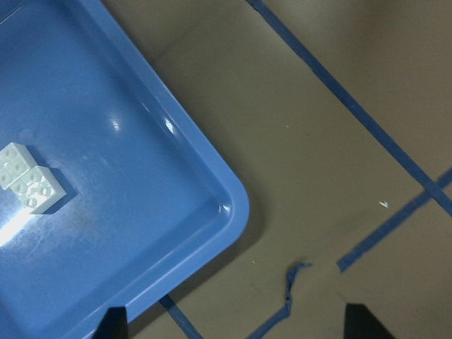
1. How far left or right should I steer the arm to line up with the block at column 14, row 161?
18.7 cm left.
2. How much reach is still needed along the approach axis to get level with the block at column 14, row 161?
16.6 cm.
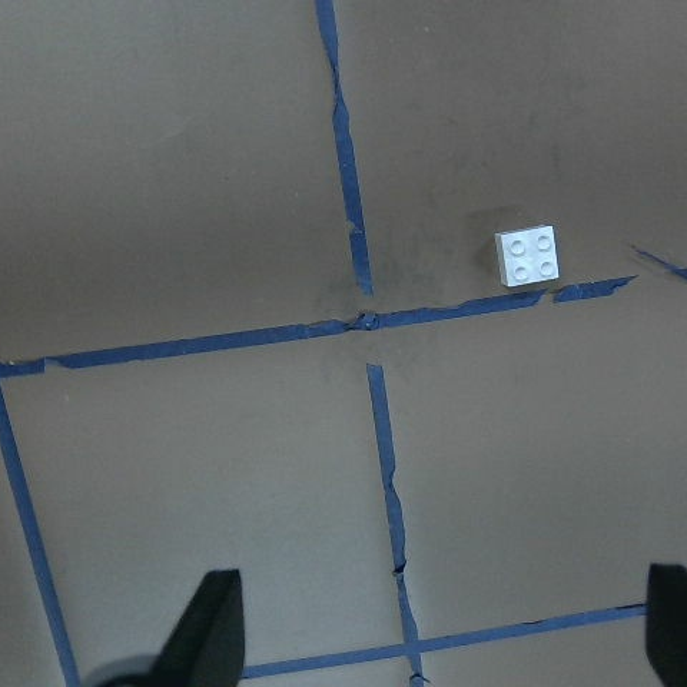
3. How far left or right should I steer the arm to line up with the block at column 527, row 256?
6.8 cm right.
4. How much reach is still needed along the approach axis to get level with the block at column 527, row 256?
24.8 cm.
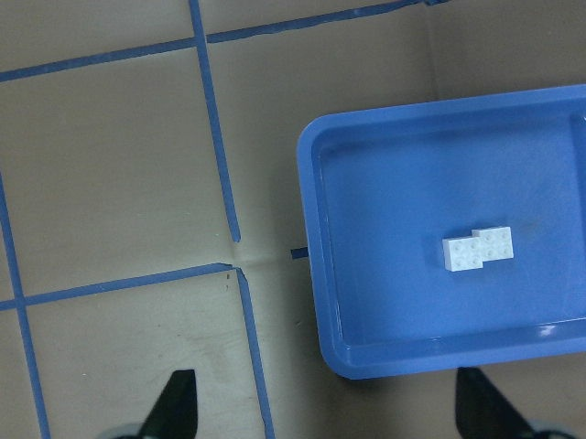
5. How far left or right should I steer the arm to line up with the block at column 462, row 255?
15.8 cm right.
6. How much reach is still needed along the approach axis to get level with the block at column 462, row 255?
27.1 cm.
